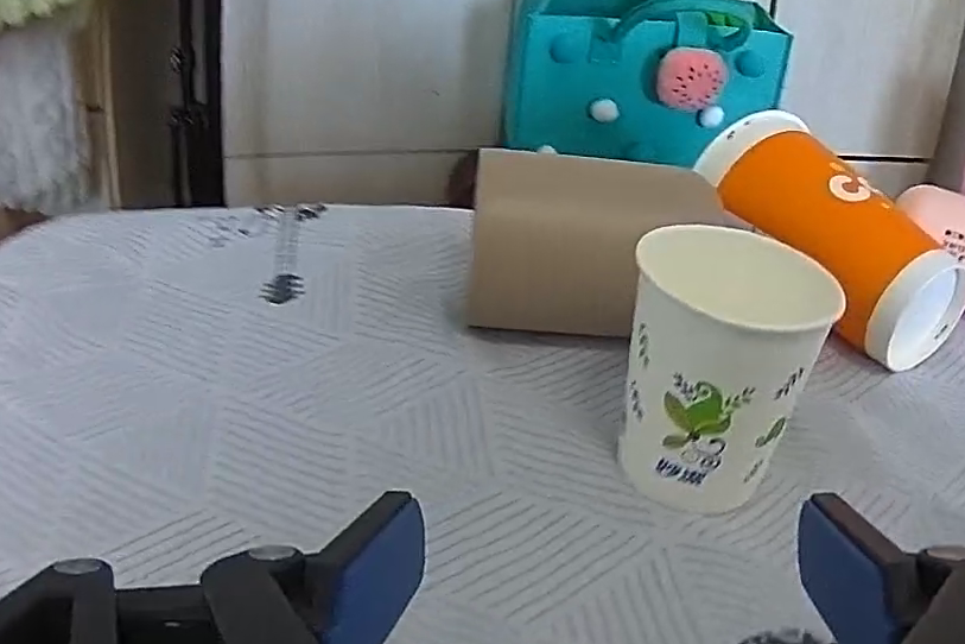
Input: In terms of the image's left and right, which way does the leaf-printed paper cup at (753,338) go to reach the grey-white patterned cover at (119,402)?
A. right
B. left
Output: B
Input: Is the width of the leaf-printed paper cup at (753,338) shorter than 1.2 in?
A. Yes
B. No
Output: B
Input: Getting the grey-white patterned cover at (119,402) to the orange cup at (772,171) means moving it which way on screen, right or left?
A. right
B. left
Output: A
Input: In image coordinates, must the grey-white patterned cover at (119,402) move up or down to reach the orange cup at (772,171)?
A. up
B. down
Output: A
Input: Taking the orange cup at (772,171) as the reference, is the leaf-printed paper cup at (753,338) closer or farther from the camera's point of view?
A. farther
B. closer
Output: B
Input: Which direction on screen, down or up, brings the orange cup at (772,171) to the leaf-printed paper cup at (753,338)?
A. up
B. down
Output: B
